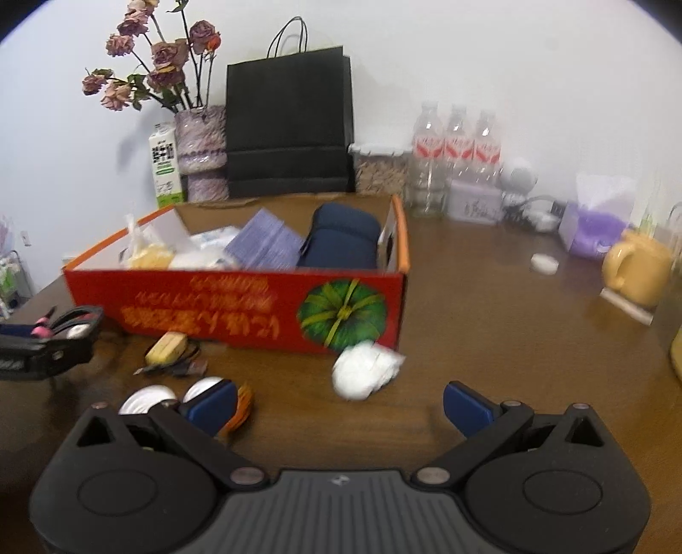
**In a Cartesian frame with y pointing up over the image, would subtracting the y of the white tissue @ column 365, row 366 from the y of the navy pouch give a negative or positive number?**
positive

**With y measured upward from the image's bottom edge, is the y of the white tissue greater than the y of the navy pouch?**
no

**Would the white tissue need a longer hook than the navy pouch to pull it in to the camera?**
no

